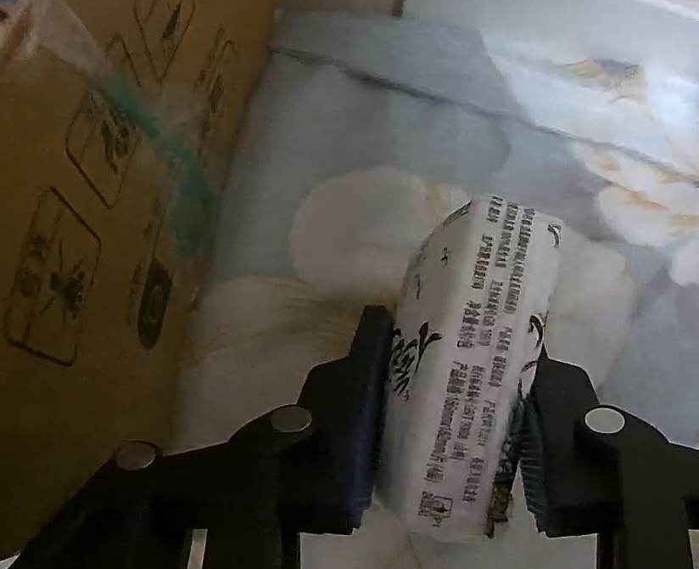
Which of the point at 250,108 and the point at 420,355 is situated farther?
the point at 250,108

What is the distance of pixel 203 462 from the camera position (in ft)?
0.26

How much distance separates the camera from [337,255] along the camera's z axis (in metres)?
0.14

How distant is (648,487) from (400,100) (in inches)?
5.51

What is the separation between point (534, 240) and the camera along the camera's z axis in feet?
0.31

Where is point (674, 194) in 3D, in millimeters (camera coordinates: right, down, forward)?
(110, -29, 150)

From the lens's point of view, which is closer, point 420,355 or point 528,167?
point 420,355

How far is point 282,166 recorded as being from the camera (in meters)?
0.15

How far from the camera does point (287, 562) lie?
0.204 feet

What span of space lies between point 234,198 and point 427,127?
6.5 centimetres

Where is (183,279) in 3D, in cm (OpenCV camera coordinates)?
(-4.4, -0.1, 13.2)

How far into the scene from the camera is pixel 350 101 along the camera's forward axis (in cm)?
16.5

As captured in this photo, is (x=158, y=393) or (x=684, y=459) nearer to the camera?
(x=684, y=459)

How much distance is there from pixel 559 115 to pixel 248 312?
0.12 metres

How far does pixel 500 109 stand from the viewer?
163 mm

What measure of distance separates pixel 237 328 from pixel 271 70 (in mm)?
91

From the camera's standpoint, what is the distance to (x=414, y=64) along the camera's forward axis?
0.560ft

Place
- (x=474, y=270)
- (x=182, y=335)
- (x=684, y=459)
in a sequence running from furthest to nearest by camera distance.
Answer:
(x=182, y=335), (x=474, y=270), (x=684, y=459)

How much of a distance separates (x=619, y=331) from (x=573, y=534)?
8.3 cm

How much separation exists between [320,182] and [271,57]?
5.7 centimetres

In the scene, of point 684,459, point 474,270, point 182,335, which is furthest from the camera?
point 182,335

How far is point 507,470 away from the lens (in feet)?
0.29

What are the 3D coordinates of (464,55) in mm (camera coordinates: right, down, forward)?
(40, -83, 173)
